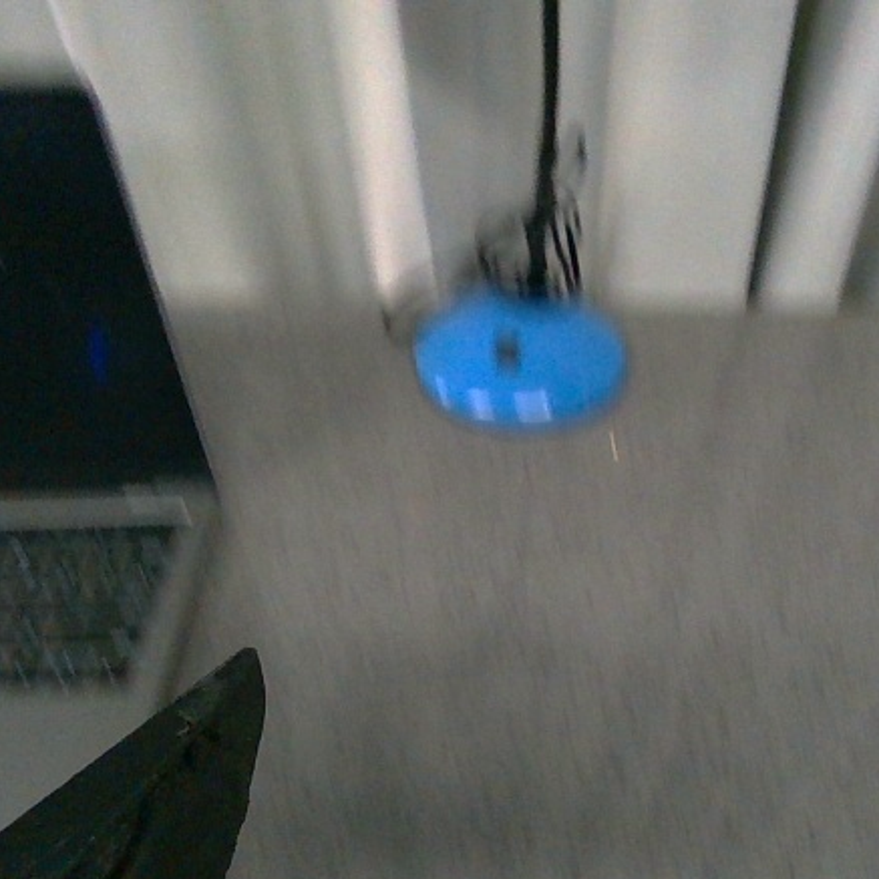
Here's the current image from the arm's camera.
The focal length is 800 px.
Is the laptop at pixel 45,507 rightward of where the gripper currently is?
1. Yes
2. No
2
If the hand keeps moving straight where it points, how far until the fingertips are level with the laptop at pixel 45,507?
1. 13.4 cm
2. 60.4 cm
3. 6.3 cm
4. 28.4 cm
4
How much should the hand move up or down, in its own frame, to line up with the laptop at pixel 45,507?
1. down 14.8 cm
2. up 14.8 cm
1
